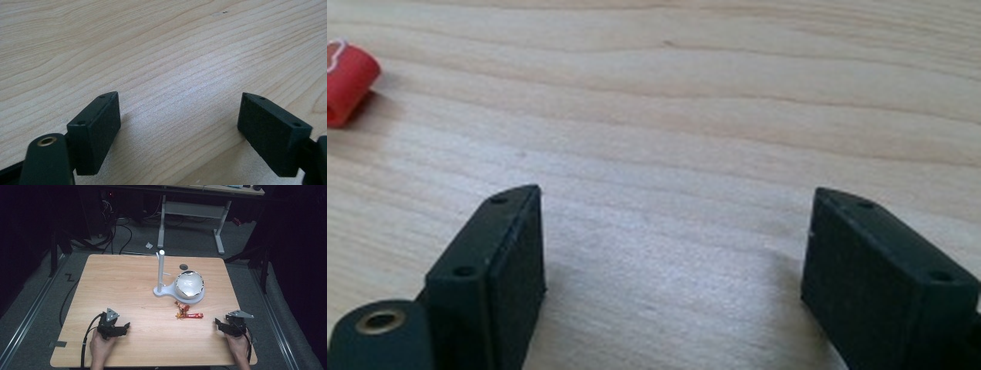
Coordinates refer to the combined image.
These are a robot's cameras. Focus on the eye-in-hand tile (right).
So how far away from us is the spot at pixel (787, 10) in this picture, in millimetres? The spot at pixel (787, 10) sits about 153 millimetres away.
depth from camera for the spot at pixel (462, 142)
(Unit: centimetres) That's 12.5 centimetres.
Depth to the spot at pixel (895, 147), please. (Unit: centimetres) Its depth is about 13.0 centimetres.
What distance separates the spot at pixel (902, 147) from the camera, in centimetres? Estimated at 13.0 centimetres.
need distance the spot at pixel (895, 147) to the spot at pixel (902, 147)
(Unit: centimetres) I'd say 0.2 centimetres.
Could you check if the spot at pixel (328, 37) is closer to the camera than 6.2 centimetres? No
